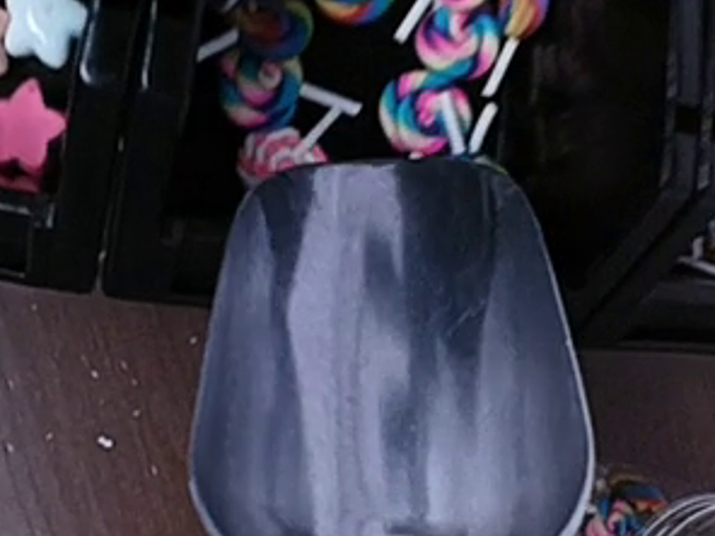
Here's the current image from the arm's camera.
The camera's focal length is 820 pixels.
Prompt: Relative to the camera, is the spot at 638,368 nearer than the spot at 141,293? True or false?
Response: false

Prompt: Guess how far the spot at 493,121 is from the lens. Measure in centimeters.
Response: 23.4 cm

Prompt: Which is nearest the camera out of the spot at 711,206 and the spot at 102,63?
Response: the spot at 102,63

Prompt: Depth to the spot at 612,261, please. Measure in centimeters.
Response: 19.2 cm

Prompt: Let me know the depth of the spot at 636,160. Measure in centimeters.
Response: 18.1 cm

